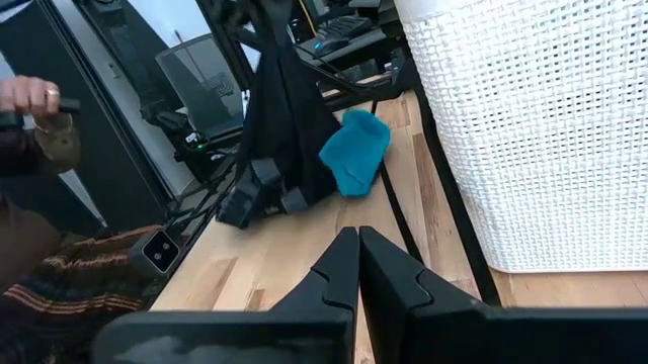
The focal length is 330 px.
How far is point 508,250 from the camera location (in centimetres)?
22.5

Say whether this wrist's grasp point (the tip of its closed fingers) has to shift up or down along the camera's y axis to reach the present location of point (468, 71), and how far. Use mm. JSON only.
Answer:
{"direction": "up", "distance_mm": 73}

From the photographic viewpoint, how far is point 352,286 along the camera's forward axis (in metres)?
0.065

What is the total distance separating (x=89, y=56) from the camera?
2113 mm

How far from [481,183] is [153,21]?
3.074 meters

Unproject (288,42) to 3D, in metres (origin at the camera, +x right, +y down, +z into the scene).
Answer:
(-0.050, -0.170, 0.398)

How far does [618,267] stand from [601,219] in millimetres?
47

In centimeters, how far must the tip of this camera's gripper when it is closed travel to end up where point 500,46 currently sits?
11.2

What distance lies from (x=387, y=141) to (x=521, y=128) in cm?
26.8

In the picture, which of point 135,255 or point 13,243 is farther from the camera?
point 13,243

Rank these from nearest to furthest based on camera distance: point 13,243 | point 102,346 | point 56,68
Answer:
1. point 102,346
2. point 13,243
3. point 56,68

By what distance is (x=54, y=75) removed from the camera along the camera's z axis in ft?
6.616

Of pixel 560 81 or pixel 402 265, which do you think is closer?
pixel 402 265

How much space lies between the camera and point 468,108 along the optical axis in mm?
171

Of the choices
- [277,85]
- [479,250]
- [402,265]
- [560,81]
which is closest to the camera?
[402,265]

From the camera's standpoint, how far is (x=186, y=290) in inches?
15.14

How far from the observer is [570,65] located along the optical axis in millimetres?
146

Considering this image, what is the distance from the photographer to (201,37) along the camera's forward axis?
2.217m

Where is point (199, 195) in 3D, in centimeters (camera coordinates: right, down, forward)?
(-103.4, 10.2, 262.5)

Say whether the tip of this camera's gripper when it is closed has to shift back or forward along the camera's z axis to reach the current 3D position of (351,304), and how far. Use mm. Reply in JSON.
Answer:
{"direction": "back", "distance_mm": 50}

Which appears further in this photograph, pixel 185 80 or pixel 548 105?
pixel 185 80

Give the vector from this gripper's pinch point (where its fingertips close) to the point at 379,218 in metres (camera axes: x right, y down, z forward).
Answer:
(0.045, 0.021, 0.254)

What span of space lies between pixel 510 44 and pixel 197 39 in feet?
8.057

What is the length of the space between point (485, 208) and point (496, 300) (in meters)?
0.074

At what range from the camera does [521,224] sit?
20.8 centimetres

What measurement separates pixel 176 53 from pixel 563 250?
8.350ft

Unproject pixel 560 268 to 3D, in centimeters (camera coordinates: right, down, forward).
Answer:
(15.9, 5.9, 22.3)
